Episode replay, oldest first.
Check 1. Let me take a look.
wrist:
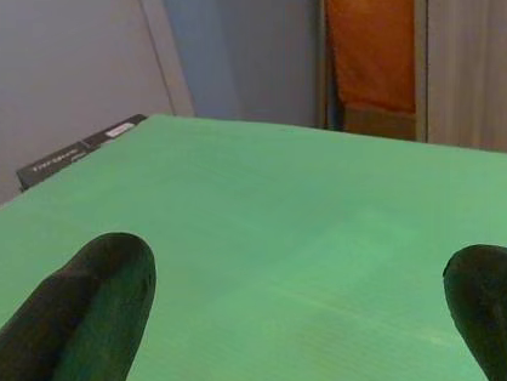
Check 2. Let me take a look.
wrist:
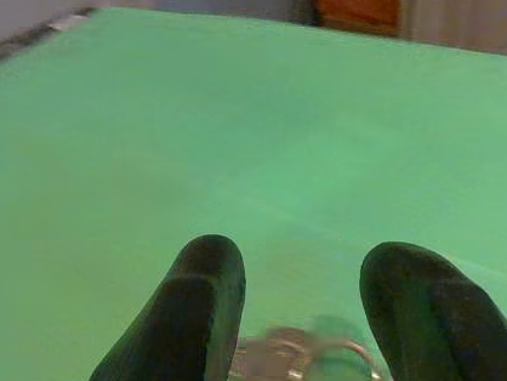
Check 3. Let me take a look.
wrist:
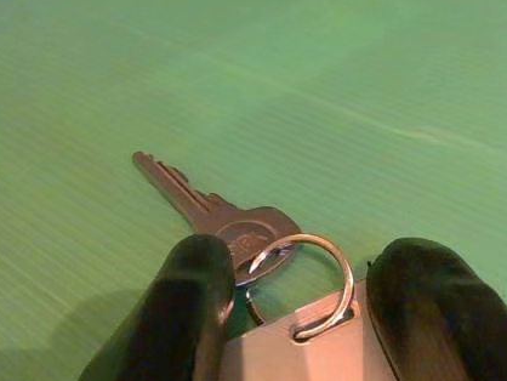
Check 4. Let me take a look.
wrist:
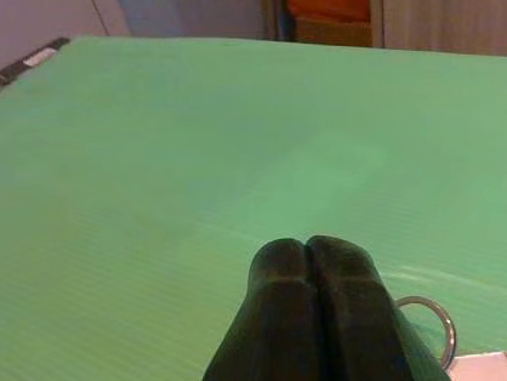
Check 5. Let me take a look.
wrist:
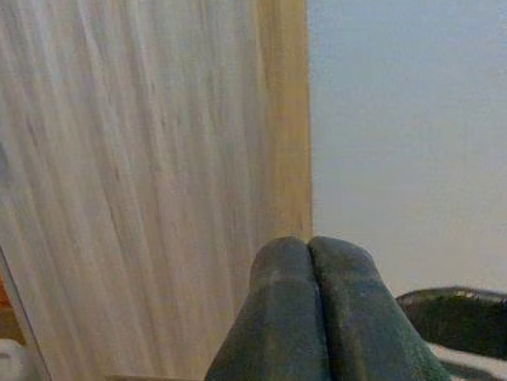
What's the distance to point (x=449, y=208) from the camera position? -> 50 centimeters
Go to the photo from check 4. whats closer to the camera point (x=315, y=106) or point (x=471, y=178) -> Point (x=471, y=178)
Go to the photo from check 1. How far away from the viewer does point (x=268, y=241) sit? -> 28 centimeters
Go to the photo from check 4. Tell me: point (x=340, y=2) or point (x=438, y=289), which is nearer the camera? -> Point (x=438, y=289)
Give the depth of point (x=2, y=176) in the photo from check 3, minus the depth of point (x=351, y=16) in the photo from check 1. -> -76 centimeters
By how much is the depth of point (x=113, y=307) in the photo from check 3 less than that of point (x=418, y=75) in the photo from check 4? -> 17 centimeters
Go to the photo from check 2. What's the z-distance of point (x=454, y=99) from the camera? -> 25 centimeters
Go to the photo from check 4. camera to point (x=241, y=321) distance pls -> 7 centimeters
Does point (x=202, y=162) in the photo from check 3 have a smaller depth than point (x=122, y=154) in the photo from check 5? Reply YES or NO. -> YES
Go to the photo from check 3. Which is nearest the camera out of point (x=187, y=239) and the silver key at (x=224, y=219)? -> Point (x=187, y=239)
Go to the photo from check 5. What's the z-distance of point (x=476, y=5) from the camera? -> 42 centimeters
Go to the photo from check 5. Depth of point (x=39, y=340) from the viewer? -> 91 centimeters
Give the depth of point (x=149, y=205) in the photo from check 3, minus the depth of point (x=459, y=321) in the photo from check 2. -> 7 centimeters
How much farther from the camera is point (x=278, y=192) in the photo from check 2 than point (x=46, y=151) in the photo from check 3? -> 6 centimeters
